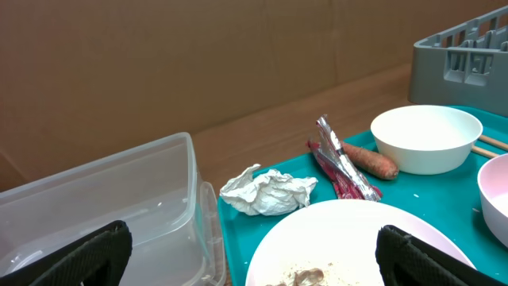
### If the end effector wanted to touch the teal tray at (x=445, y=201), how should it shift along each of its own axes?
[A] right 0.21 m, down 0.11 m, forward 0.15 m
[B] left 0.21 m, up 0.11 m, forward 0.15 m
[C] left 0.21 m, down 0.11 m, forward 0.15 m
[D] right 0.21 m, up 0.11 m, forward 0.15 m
A

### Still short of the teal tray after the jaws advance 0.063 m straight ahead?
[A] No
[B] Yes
B

